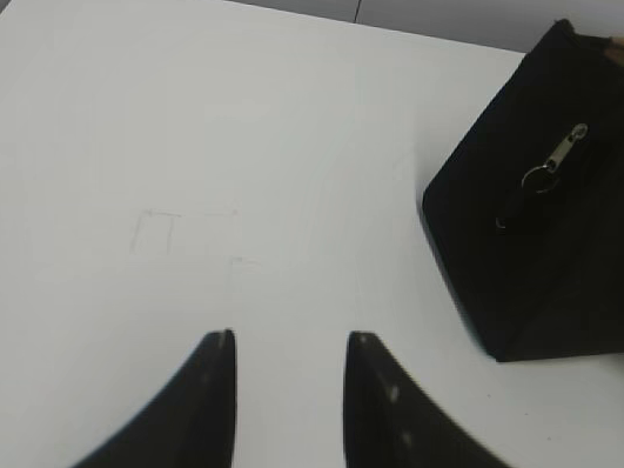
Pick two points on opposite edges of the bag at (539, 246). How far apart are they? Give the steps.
Actual size ≈ 20.7 cm
Edges: (539, 44), (539, 358)
Size in the image = 358 - 44 = 314 px
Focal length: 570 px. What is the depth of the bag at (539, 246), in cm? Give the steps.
Depth = focal length * actual size / size in the image = 570 * 20.7 / 314 = 37.6 cm
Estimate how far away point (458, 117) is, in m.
0.581
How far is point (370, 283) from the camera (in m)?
0.420
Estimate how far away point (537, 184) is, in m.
0.362
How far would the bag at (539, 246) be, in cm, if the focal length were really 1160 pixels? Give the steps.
Depth = focal length * actual size / size in the image = 1160 * 20.7 / 314 = 76.5 cm
